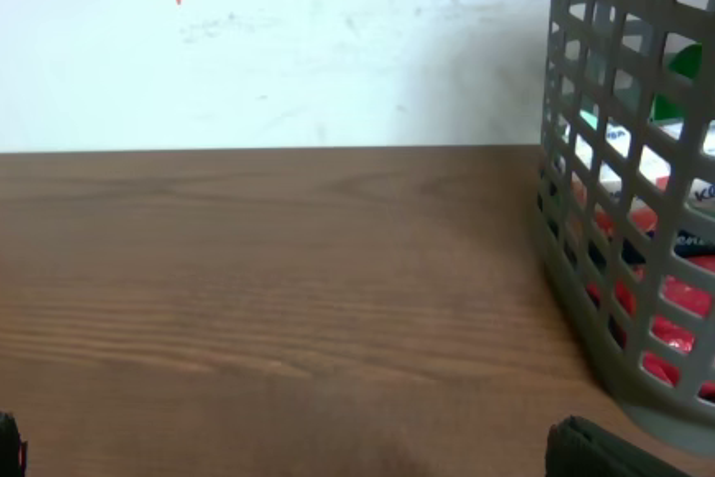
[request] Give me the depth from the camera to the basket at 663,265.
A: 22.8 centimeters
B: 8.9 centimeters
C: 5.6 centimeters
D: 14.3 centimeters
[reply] A
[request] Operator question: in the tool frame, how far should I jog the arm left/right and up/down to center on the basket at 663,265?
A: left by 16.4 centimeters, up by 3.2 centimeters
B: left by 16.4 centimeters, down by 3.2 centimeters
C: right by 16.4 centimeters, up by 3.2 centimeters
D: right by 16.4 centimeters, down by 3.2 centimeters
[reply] D
